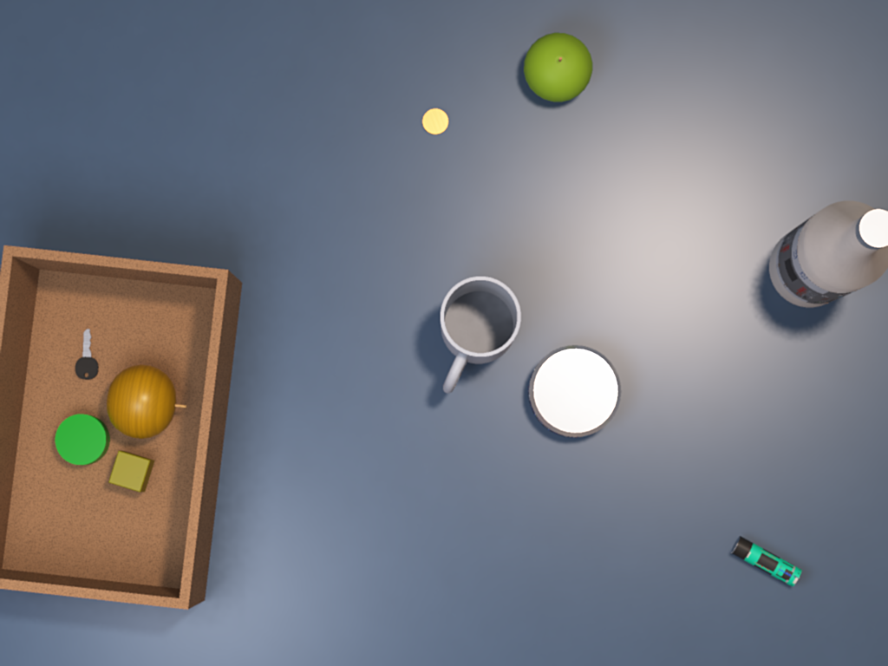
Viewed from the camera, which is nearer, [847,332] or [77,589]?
[77,589]

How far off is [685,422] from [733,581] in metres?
0.154

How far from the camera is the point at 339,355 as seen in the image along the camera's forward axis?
73.28 inches

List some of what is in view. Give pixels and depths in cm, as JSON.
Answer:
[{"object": "coin", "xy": [435, 121], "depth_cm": 187.5}, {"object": "battery", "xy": [766, 561], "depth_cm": 182.9}]

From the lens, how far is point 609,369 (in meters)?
1.825

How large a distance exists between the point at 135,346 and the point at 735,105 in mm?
612

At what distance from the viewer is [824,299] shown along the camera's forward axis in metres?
1.779

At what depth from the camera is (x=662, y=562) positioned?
1.847 metres

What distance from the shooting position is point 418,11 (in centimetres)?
188.4

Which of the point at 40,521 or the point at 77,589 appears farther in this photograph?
the point at 40,521

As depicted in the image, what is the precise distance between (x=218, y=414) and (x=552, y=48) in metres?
0.455

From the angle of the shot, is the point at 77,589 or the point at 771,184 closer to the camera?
the point at 77,589

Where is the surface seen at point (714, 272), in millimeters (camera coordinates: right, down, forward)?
(256, -57, 1866)

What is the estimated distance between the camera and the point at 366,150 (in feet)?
6.151

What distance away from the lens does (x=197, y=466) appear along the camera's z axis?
173.5 centimetres

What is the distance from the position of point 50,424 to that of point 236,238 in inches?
9.72

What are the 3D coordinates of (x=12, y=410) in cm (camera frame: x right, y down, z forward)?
(-39.7, 7.1, 181.6)

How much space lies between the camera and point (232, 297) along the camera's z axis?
1803 millimetres
